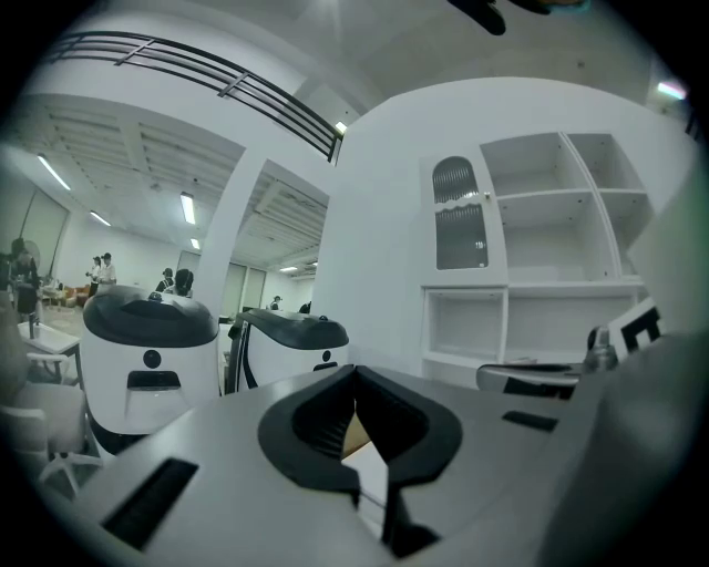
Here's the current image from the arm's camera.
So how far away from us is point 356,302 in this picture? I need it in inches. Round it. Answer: Maybe 47 inches.
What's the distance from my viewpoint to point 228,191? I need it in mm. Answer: About 1025 millimetres from the camera.
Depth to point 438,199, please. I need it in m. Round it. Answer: That's 0.62 metres.
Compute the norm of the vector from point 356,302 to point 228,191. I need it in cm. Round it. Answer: About 132 centimetres.
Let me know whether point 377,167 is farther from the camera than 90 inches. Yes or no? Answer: no
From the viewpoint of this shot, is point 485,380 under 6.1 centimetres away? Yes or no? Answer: no
